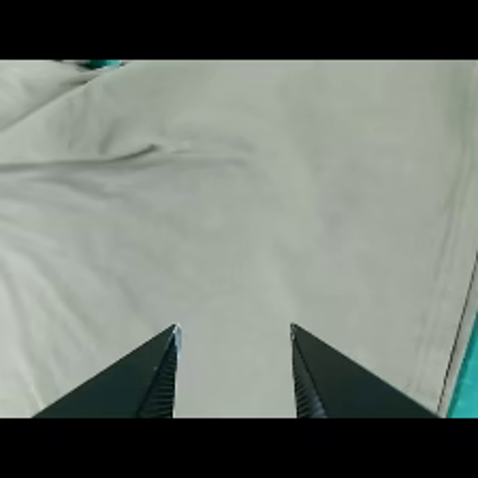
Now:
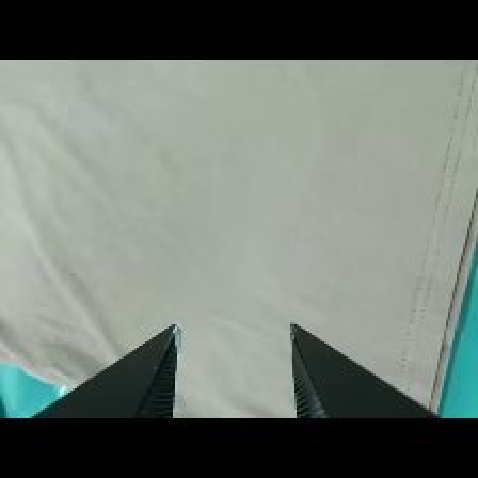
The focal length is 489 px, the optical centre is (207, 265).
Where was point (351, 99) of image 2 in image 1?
[333, 315]
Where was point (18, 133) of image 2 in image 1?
[26, 281]
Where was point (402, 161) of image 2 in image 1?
hidden
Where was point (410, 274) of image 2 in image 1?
out of view
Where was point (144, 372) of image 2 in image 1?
on the gripper
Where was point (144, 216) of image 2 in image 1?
hidden
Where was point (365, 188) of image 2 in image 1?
hidden
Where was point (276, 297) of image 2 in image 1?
out of view
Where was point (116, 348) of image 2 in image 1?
out of view
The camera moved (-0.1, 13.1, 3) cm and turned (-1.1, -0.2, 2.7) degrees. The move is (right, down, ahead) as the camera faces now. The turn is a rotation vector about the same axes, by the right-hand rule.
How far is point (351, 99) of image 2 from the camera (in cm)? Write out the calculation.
Match in image 1: (333, 315)
Lens distortion: small
Corrected for the turn = (333, 315) rotated by (1.1, 0.2, -2.7) degrees = (337, 300)
Disparity in y = 300 - 99 = 201 px
Pixels from centre = 300 - 265 = 35 px
Depth = (focal length * move down - pixels from centre * move ahead) / disparity = (489 * 13.1 - 35 * 3) / 201 = (6405.9 - 105) / 201 = 6300.9 / 201 = 31.3 cm
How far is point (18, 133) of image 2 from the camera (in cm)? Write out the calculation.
Match in image 1: (26, 281)
Lens distortion: small
Corrected for the turn = (26, 281) rotated by (1.1, 0.2, -2.7) degrees = (29, 280)
Disparity in y = 280 - 133 = 147 px
Pixels from centre = 280 - 265 = 15 px
Depth = (focal length * move down - pixels from centre * move ahead) / disparity = (489 * 13.1 - 15 * 3) / 147 = (6405.9 - 45) / 147 = 6360.9 / 147 = 43.3 cm
